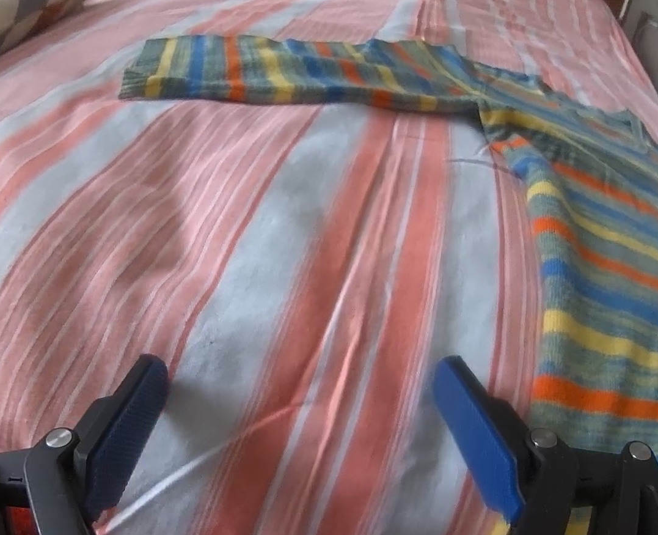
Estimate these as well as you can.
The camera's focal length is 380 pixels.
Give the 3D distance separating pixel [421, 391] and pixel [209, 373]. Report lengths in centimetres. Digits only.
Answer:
7
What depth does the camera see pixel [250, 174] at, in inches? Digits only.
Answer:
6
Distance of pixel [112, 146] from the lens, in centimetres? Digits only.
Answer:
16
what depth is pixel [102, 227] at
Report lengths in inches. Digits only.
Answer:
5
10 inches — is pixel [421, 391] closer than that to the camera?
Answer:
yes
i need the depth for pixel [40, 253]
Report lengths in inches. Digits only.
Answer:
5
